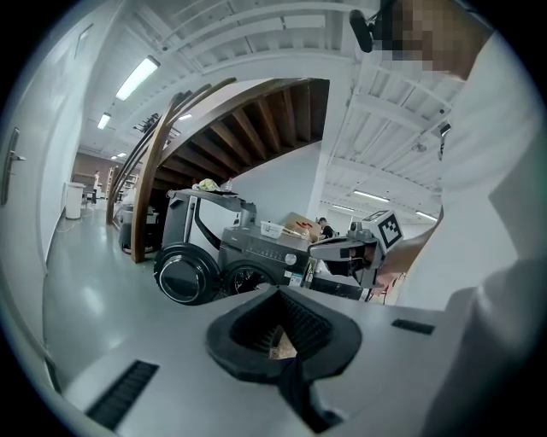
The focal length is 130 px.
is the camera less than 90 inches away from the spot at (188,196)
yes
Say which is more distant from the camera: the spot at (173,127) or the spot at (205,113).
the spot at (173,127)
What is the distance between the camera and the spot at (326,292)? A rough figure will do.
42 inches
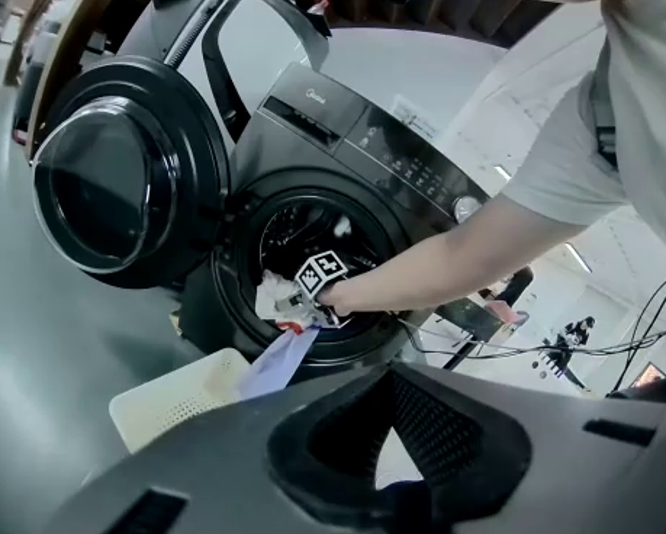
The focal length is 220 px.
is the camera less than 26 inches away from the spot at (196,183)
yes
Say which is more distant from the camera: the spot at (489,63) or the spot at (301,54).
the spot at (489,63)
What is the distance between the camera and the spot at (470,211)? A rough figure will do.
15 inches
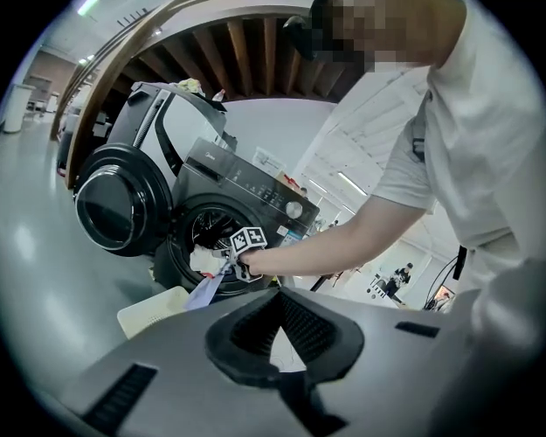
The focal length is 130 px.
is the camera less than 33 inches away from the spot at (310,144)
no
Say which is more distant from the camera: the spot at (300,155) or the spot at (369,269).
the spot at (369,269)
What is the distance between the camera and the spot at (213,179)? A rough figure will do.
19 inches
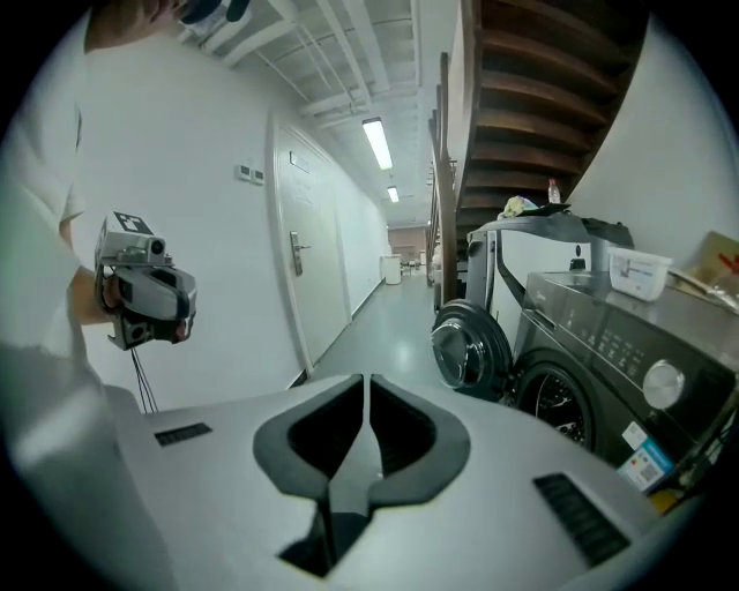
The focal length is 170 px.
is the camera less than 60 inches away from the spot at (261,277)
yes
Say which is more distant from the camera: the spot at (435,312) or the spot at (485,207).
the spot at (435,312)
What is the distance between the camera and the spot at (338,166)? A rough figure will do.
82 inches
